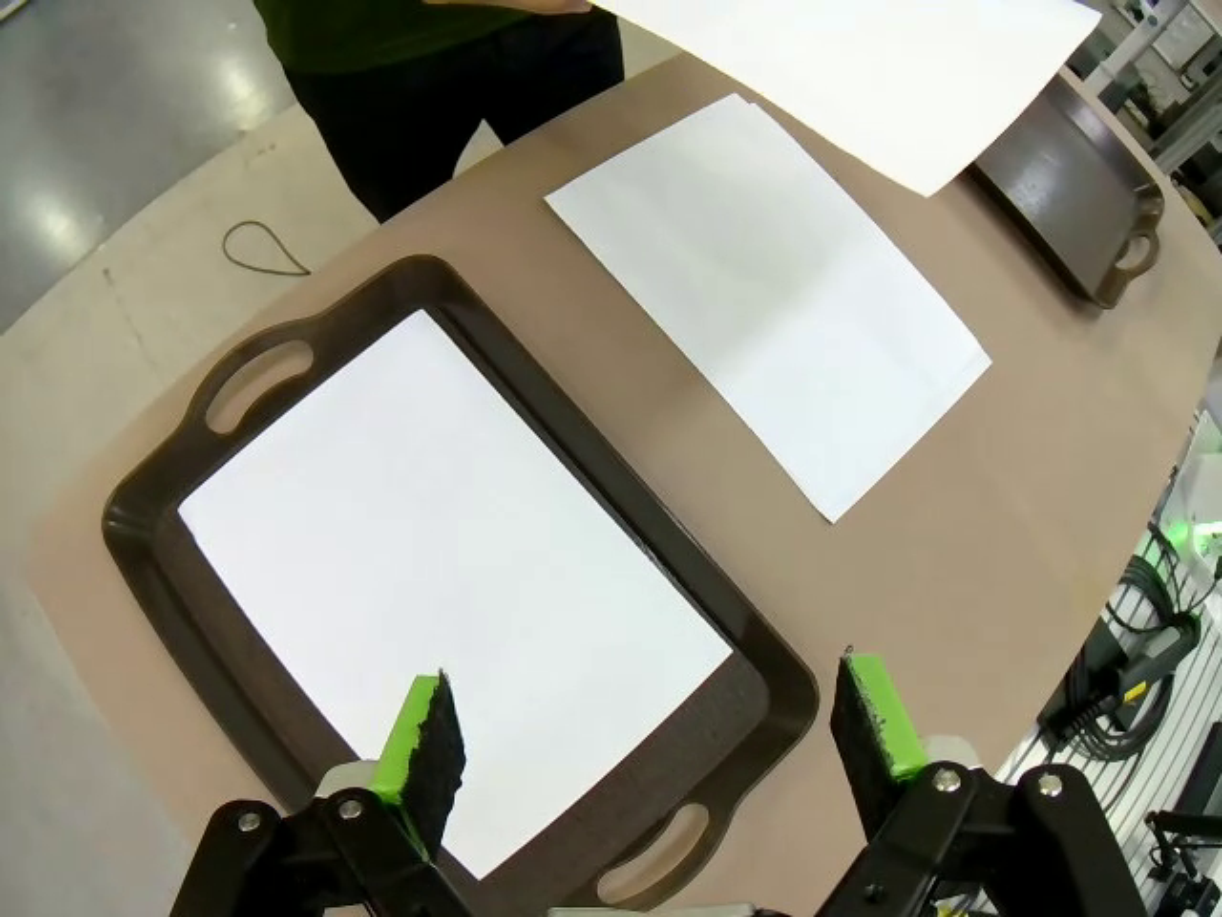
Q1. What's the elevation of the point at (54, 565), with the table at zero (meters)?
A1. around 0.000 m

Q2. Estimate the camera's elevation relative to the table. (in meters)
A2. around 0.414 m

